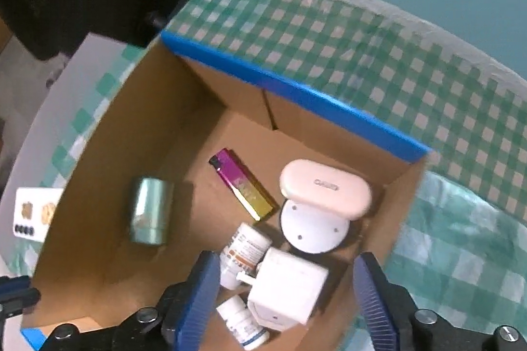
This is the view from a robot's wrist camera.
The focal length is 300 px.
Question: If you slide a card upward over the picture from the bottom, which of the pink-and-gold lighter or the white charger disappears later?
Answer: the pink-and-gold lighter

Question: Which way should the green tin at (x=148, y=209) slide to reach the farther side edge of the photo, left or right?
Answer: right

